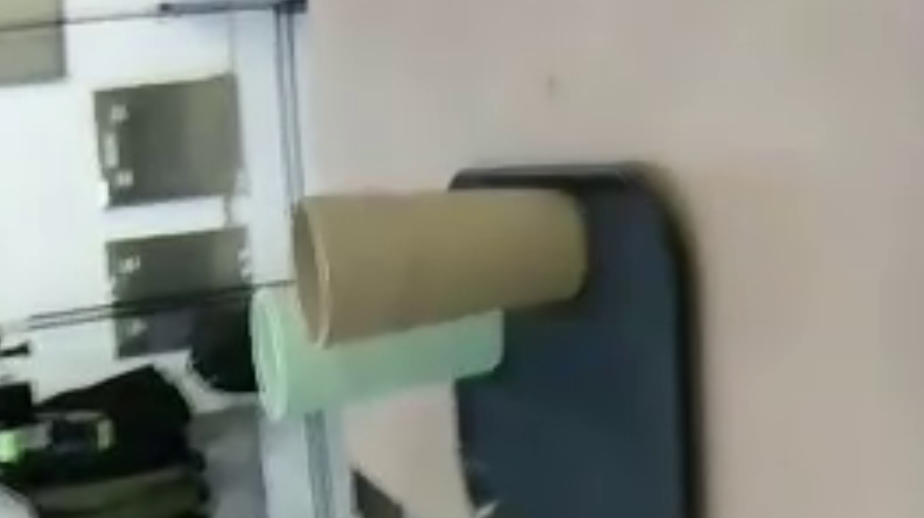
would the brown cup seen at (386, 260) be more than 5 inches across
No
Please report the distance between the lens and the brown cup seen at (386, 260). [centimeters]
66
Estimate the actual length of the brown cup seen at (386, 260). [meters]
0.17
